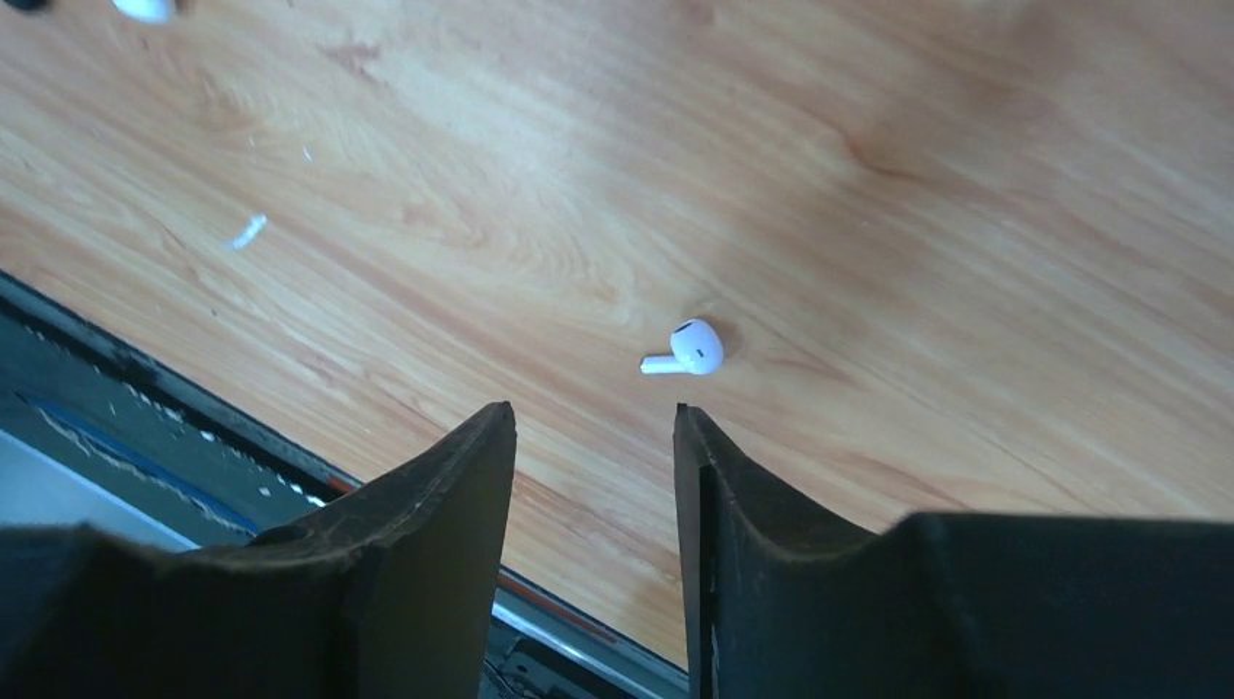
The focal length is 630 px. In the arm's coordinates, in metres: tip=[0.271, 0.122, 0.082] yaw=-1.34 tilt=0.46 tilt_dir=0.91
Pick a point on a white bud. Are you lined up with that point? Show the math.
White bud: at (691, 350)
Where the gripper would land: (658, 298)
Offset right in the image ~ 0.014 m
Offset up in the image ~ -0.013 m
Image right, in the arm's axes = (cos(yaw), sin(yaw)) = (cos(-1.34), sin(-1.34)) = (0.229, -0.973)
Image up, in the arm's axes = (-sin(yaw), cos(yaw)) = (0.973, 0.229)
Move = offset right * image right + offset up * image up = 0.014 * (0.229, -0.973) + (-0.013) * (0.973, 0.229) = (-0.009, -0.017) m
New position = tip + move = (0.271, 0.122) + (-0.009, -0.017) = (0.262, 0.105) m
Length of the move = sqrt((-0.009)**2 + (-0.017)**2) = 0.019 m
Lined up (within 0.02 m)? 0.019 < 0.02, so yes
